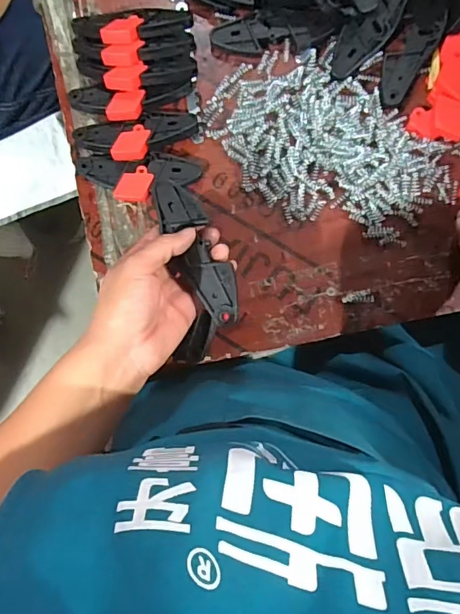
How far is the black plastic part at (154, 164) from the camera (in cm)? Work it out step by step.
Edges: (76, 171), (202, 167)
True span ≈ 12.8 cm
Span in pixels = √((202 - 76)² + (171 - 167)²) = 126 px
Focal length ≈ 460 px
Depth = focal length × true span / span in pixels = 460 × 12.8 / 126 = 46.7 cm
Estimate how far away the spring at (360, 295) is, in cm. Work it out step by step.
Edges: (341, 300), (374, 295)
True span ≈ 3.2 cm
Span in pixels = √((374 - 341)² + (300 - 295)²) = 33 px
Depth = focal length × true span / span in pixels = 460 × 3.2 / 33 = 44.6 cm
